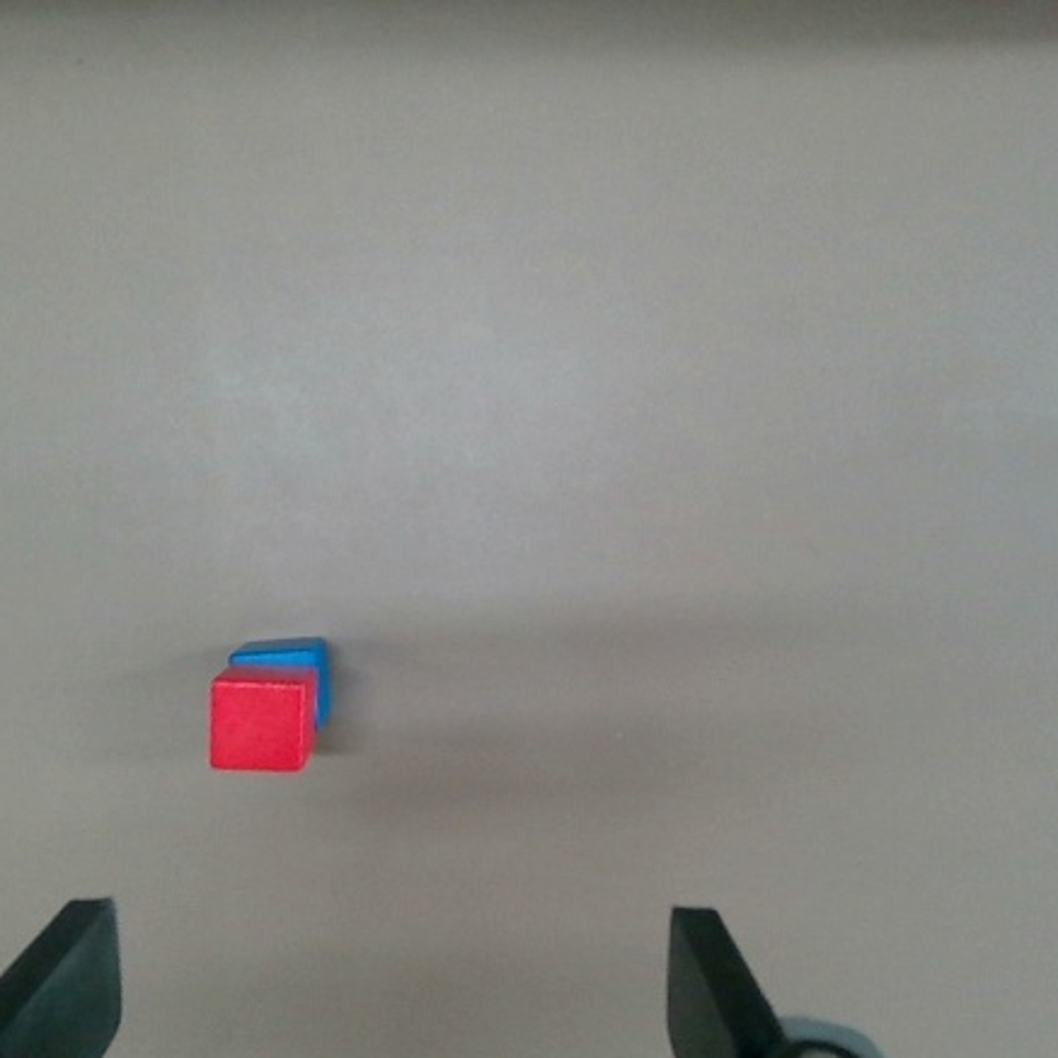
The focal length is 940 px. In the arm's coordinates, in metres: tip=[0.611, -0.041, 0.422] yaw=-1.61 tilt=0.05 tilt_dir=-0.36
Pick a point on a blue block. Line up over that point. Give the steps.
Blue block: pixel (289, 652)
Going straight down, the gripper lands at: (430, 631)
Gap right in the image ≈ -0.082 m
Gap up in the image ≈ -0.006 m
Image right, in the arm's axes = (cos(yaw), sin(yaw)) = (cos(-1.61), sin(-1.61)) = (-0.039, -0.999)
Image up, in the arm's axes = (-sin(yaw), cos(yaw)) = (0.999, -0.039)
Move = gap right * image right + gap up * image up = -0.082 * (-0.039, -0.999) + (-0.006) * (0.999, -0.039) = (-0.003, 0.082) m
Goal = tip + move = (0.611, -0.041) + (-0.003, 0.082) = (0.608, 0.041) m
Length of the move = sqrt((-0.003)^2 + 0.082^2) = 0.082 m
Already lined up (within 0.02 m)? 0.082 >= 0.02, so no
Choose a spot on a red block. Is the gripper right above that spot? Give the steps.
Red block: pixel (260, 708)
Going straight down, the gripper lands at: (430, 631)
Gap right in the image ≈ -0.089 m
Gap up in the image ≈ -0.028 m
Image right, in the arm's axes = (cos(yaw), sin(yaw)) = (cos(-1.61), sin(-1.61)) = (-0.039, -0.999)
Image up, in the arm's axes = (-sin(yaw), cos(yaw)) = (0.999, -0.039)
Move = gap right * image right + gap up * image up = -0.089 * (-0.039, -0.999) + (-0.028) * (0.999, -0.039) = (-0.025, 0.090) m
Goal = tip + move = (0.611, -0.041) + (-0.025, 0.090) = (0.586, 0.049) m
Length of the move = sqrt((-0.025)^2 + 0.090^2) = 0.093 m
Lined up (within 0.02 m)? 0.093 >= 0.02, so no
